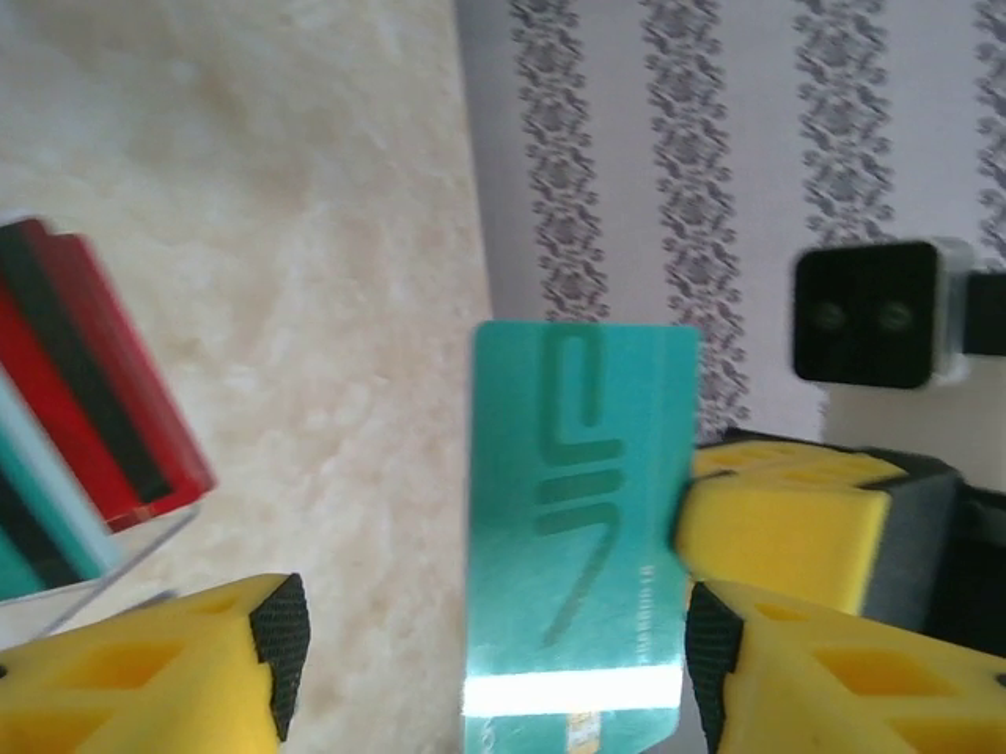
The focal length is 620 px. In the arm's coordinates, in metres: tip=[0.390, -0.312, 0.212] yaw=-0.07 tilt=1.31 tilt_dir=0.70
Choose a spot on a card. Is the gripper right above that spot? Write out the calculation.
Card: pixel (582, 519)
Going straight down, the gripper lands: left of the image
Offset right in the image ≈ 0.022 m
Offset up in the image ≈ 0.015 m
Image right, in the arm's axes = (cos(yaw), sin(yaw)) = (cos(-0.07), sin(-0.07)) = (0.998, -0.070)
Image up, in the arm's axes = (-sin(yaw), cos(yaw)) = (0.070, 0.998)
Move = offset right · image right + offset up · image up = 0.022 · (0.998, -0.070) + 0.015 · (0.070, 0.998) = (0.023, 0.013) m
New position = tip + move = (0.390, -0.312) + (0.023, 0.013) = (0.413, -0.299) m
Distance to move = √(0.023² + 0.013²) = 0.026 m
Lined up (within 0.02 m)? 0.026 ≥ 0.02, so no
